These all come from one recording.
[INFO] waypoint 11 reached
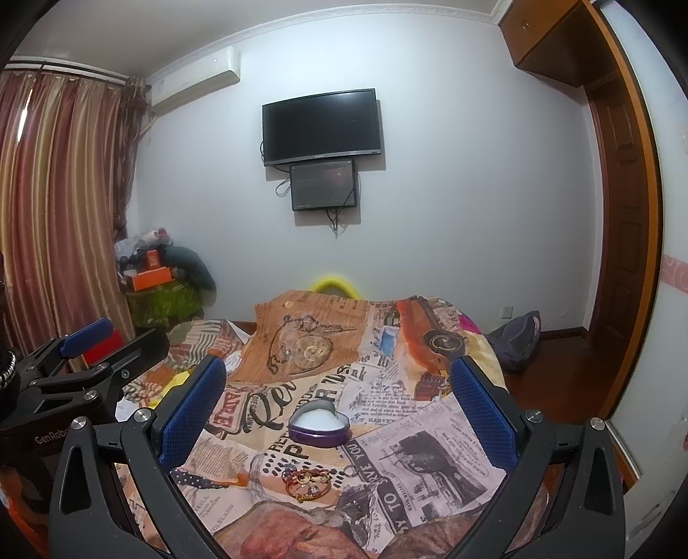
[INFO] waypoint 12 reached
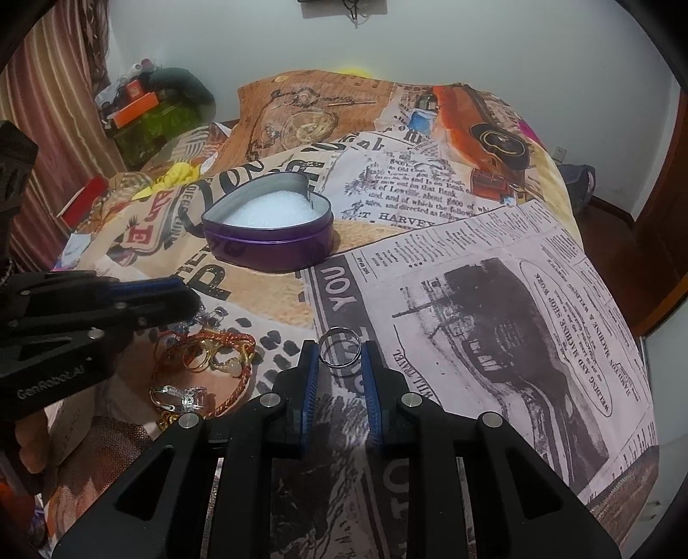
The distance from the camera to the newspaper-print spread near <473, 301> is 0.15 m.
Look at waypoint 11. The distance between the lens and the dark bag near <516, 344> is 1.26 m.
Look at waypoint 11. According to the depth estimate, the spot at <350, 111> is 1.33 m from the camera.
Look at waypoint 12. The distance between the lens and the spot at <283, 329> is 0.15 m.
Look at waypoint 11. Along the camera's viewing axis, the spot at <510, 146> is 1.25 m out.
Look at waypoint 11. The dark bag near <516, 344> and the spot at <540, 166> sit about 1.17 m from each other.
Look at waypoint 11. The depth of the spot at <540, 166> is 1.24 m.
